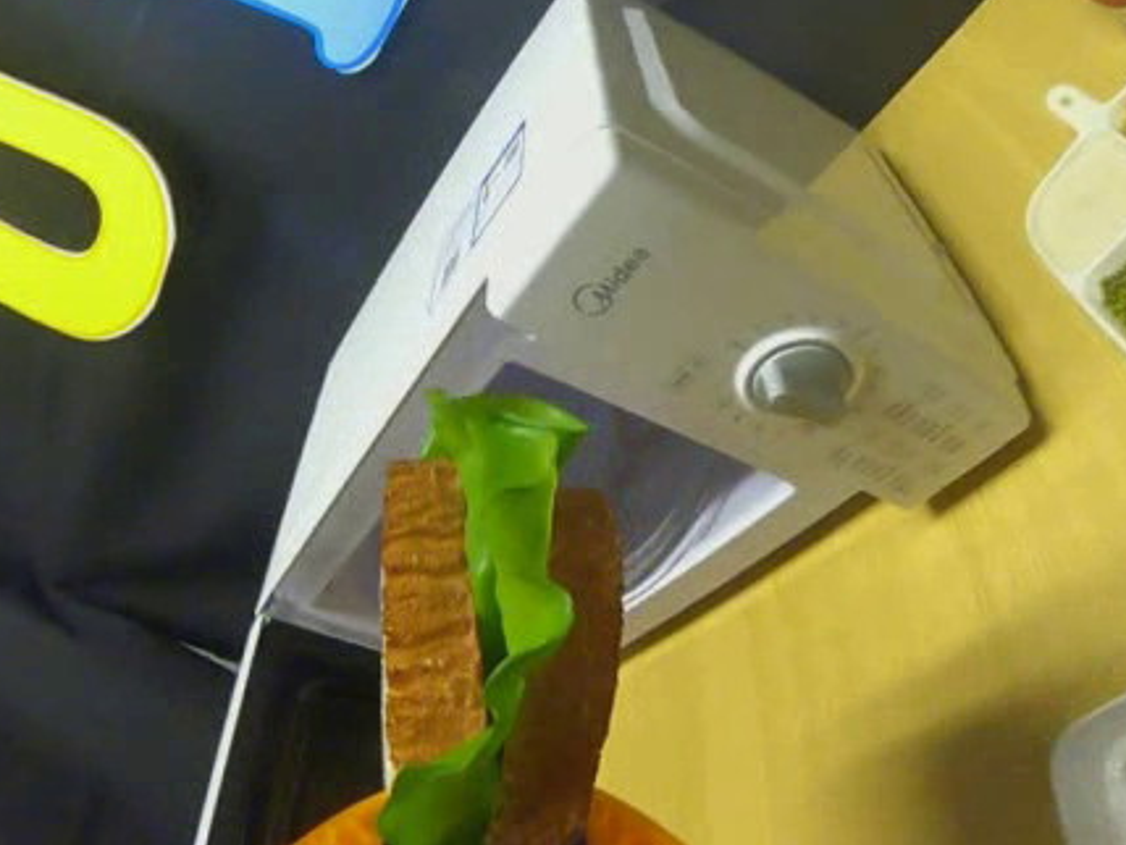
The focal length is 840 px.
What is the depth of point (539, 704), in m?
0.114
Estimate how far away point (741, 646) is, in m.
0.460
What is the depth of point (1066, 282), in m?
0.317
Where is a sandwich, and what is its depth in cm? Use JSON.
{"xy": [468, 835], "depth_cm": 10.8}
